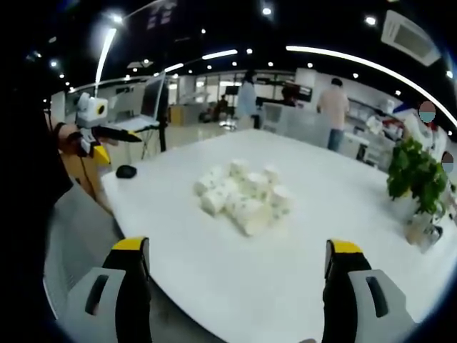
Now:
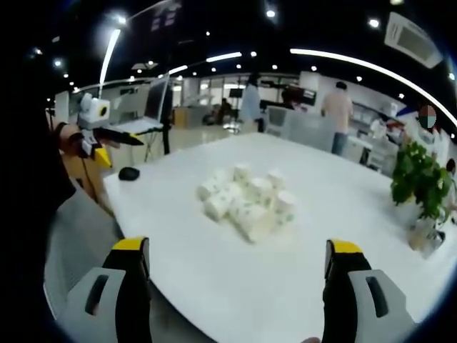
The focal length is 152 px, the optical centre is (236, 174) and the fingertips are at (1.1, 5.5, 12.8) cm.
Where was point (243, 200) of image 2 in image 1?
[239, 194]
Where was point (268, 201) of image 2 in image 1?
[264, 195]
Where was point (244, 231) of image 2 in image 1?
[241, 225]
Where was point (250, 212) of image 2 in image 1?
[246, 206]
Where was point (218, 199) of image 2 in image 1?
[214, 194]
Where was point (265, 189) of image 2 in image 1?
[261, 183]
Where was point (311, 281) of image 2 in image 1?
[310, 276]
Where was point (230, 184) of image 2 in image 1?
[227, 180]
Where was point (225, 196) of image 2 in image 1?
[221, 191]
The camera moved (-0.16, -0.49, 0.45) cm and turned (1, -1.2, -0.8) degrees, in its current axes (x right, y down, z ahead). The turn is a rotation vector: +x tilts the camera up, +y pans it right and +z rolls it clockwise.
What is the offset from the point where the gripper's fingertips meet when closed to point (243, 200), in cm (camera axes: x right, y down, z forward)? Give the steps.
Same point in image 1: (239, 194)
Lens distortion: small
Corrected for the turn = (239, 194) rotated by (-1, 1.2, 0.8) degrees = (242, 197)
Shift in y = 197 - 200 = -3 px, too small to triangulate
Depth ≈ 33.1 cm
Right of the camera ≈ 1.6 cm
Down from the camera ≈ 5.8 cm
Offset = (right, down, depth) - fingertips = (1.6, 5.8, 33.1) - (1.1, 5.5, 12.8) = (0.5, 0.3, 20.3) cm
Between the fingers? no
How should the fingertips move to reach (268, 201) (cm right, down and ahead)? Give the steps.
Same point in image 1: (264, 195)
Lens distortion: small
Corrected for the turn = (264, 195) rotated by (-1, 1.2, 0.8) degrees = (267, 198)
Shift in y = 198 - 201 = -3 px, too small to triangulate
Depth ≈ 34.6 cm
Right of the camera ≈ 7.6 cm
Down from the camera ≈ 6.3 cm
Offset = (right, down, depth) - fingertips = (7.6, 6.3, 34.6) - (1.1, 5.5, 12.8) = (6.5, 0.8, 21.8) cm
Between the fingers? no
